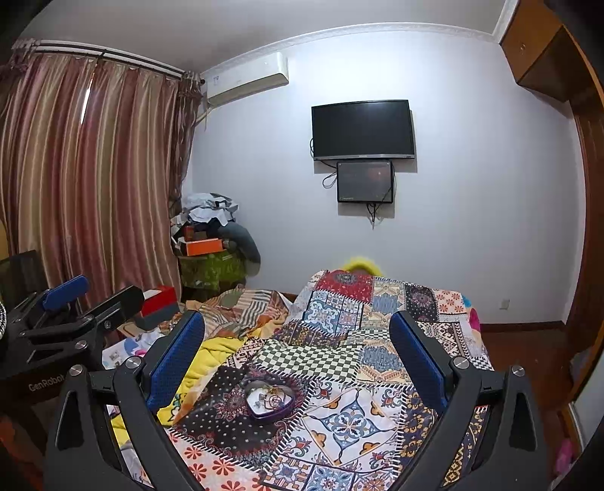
> Which is nearer in depth, the spot at pixel (261, 431) or the spot at pixel (225, 320)?
The spot at pixel (261, 431).
> The spot at pixel (418, 266) from the spot at pixel (225, 320), distance, in m?
About 1.34 meters.
> What's the distance from my viewpoint to the spot at pixel (418, 266), in m?
About 1.53 meters.
> distance from camera to the spot at pixel (330, 143), in m?
About 1.55 meters.
> What is the depth value of the spot at pixel (321, 222), in m?
About 1.77 meters.
> How far off is the spot at pixel (409, 289) from whoever took this picture, in m?
About 0.92 meters.
